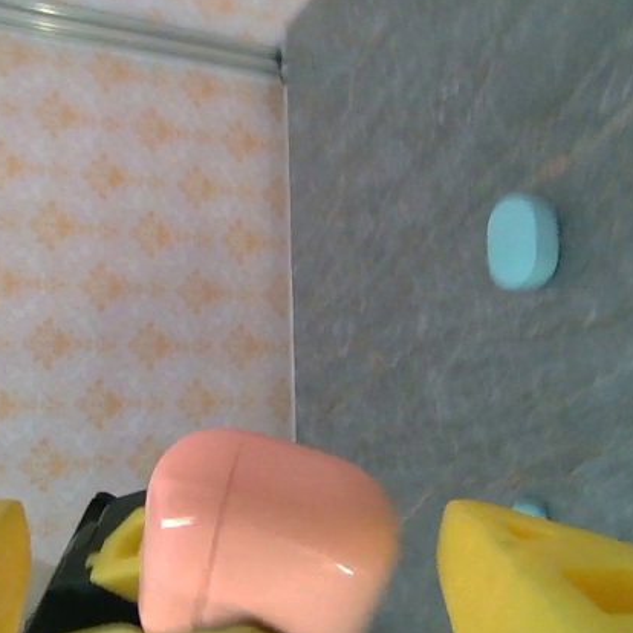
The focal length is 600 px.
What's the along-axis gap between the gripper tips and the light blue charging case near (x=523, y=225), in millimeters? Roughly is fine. 294 mm
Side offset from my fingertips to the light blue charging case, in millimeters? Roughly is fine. right 185 mm
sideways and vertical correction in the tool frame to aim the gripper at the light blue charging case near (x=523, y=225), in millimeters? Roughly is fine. right 185 mm / down 48 mm
